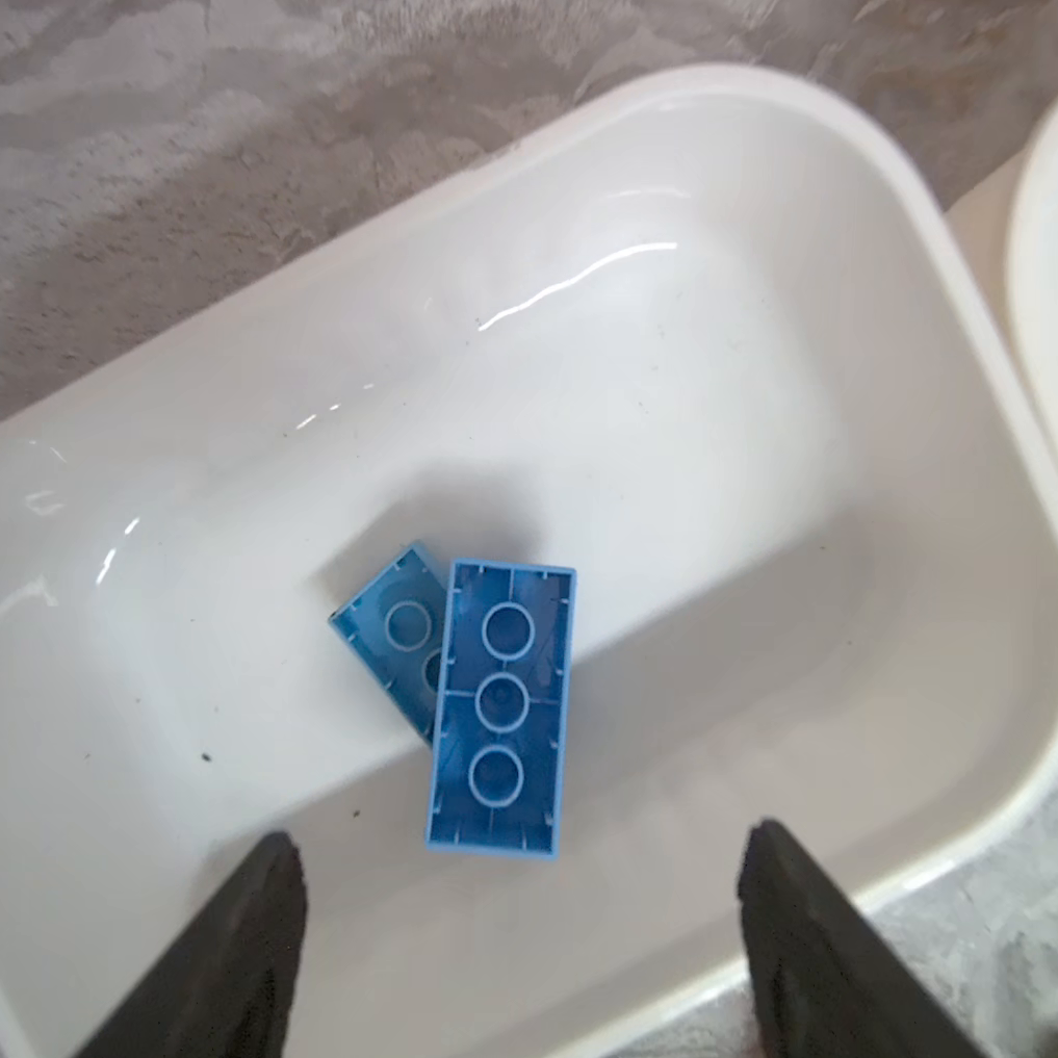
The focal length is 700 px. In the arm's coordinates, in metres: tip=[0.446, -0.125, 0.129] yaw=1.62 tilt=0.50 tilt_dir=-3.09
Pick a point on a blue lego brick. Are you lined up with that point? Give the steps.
Blue lego brick: pixel (502, 700)
Spot straight below the gripper: (524, 693)
Gap right in the image ≈ -0.005 m
Gap up in the image ≈ -0.002 m
Image right, in the arm's axes = (cos(yaw), sin(yaw)) = (cos(1.62), sin(1.62)) = (-0.049, 0.999)
Image up, in the arm's axes = (-sin(yaw), cos(yaw)) = (-0.999, -0.049)
Move = gap right × image right + gap up × image up = -0.005 × (-0.049, 0.999) + (-0.002) × (-0.999, -0.049) = (0.002, -0.005) m
Goal = tip + move = (0.446, -0.125) + (0.002, -0.005) = (0.448, -0.130) m
Length of the move = √(0.002² + (-0.005)²) = 0.005 m
Lined up (within 0.02 m)? 0.005 < 0.02, so yes
